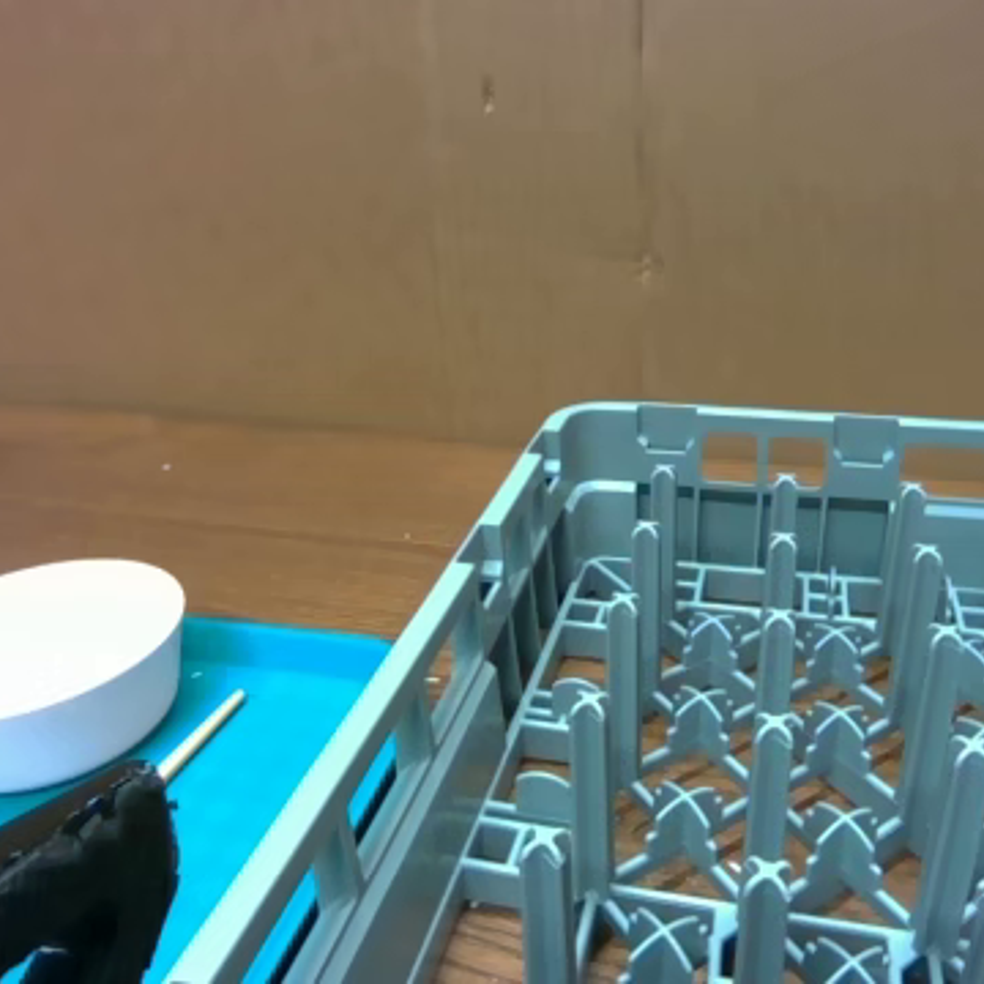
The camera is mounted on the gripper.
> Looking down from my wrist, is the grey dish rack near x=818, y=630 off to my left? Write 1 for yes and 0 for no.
0
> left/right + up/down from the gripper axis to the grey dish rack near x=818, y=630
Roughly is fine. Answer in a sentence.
Go 10 centimetres right and 15 centimetres down.
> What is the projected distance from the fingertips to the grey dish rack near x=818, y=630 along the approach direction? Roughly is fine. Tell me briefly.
26 centimetres from the fingertips.
